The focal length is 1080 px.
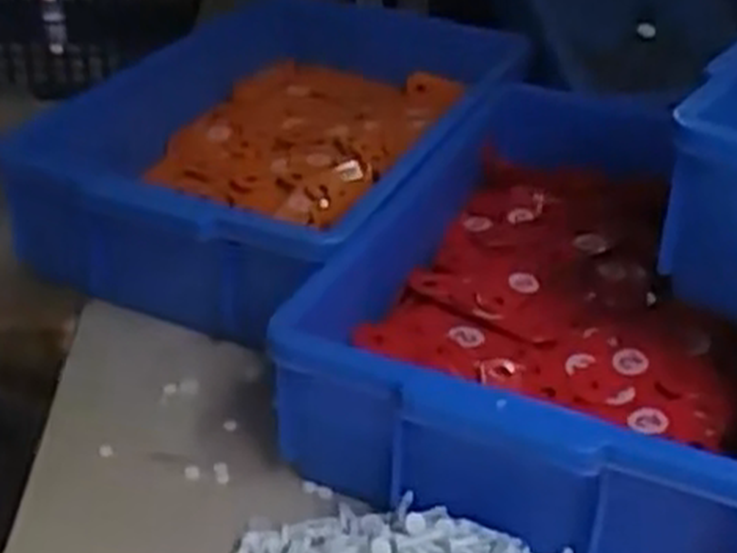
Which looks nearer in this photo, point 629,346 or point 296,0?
point 629,346

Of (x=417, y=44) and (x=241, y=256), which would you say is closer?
(x=241, y=256)

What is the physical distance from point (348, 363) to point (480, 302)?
0.457 ft

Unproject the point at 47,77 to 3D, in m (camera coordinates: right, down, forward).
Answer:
(-0.461, -0.286, 1.545)

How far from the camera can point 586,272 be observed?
25.29 inches

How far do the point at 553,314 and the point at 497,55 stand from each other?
27.1 cm

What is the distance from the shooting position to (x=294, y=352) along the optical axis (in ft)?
1.600

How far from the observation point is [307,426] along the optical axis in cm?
52.3

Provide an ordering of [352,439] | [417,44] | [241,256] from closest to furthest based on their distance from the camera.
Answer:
[352,439]
[241,256]
[417,44]

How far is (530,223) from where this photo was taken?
0.687 metres

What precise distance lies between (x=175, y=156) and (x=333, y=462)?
0.320 meters

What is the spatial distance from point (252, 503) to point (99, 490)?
78mm

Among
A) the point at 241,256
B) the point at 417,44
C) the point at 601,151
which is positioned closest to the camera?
the point at 241,256

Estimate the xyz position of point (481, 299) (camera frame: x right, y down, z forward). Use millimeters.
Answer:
(63, 13, 606)

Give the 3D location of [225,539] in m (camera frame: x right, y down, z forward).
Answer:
(-0.068, 0.125, 0.516)

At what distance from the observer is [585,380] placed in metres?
0.554

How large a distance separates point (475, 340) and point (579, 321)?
0.064 m

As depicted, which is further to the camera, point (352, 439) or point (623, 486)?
point (352, 439)

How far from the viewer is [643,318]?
23.68 inches

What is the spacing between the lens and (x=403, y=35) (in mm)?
805

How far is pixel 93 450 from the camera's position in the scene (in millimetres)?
566

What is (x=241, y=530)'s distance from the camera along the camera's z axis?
0.522 metres

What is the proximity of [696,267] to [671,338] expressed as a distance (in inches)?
3.23
